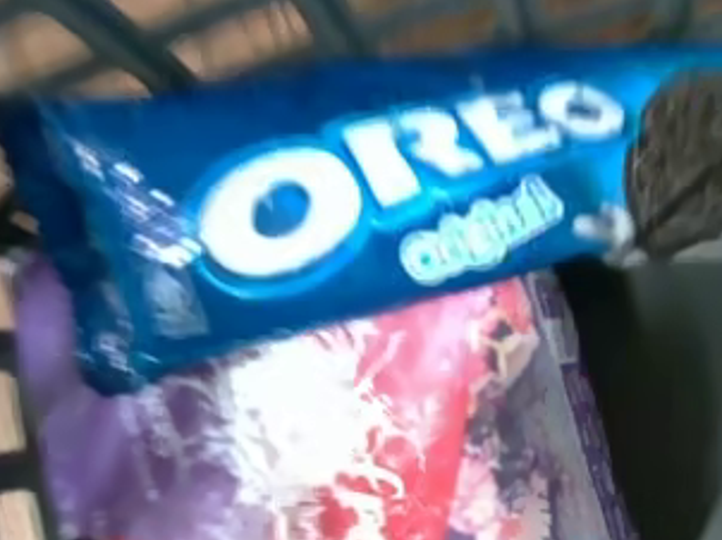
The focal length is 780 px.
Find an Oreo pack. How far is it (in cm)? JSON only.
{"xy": [455, 182], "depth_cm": 14.8}
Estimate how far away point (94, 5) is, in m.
0.131
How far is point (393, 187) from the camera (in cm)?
14.6
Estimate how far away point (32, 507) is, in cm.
18.6
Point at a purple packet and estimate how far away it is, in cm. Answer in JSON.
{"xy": [359, 505], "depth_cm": 16.0}
